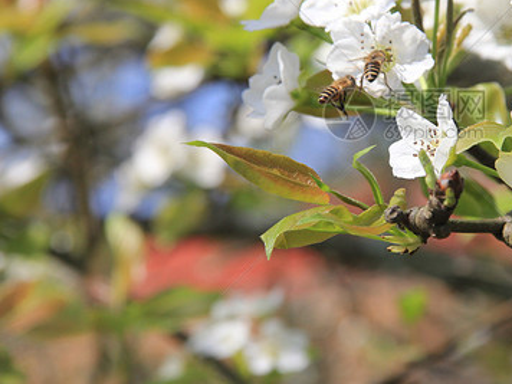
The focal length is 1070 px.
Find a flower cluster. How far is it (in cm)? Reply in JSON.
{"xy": [252, 335], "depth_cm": 61.2}
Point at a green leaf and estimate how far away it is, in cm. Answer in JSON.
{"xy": [272, 173], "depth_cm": 31.4}
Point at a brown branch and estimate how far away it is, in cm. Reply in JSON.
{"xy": [448, 225], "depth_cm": 29.8}
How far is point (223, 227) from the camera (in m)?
0.76
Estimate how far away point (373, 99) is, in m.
0.34
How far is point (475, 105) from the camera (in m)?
0.35
